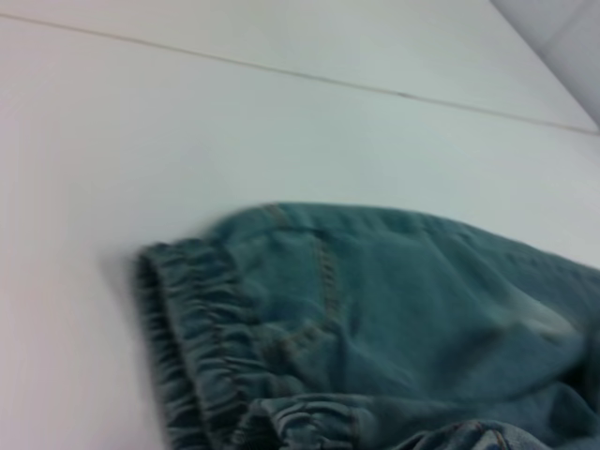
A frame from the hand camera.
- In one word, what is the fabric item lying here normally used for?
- Wearing
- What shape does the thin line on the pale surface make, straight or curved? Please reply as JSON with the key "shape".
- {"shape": "straight"}
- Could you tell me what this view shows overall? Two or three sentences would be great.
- A piece of blue-green, denim-like clothing with gathered, ruffled edges lies on a pale, smooth surface. A thin dark line runs across the surface behind it, and the picture is somewhat blurry.
- Give me the depth of the point at [202, 347]. Report lengths in millimeters.
- 265mm.
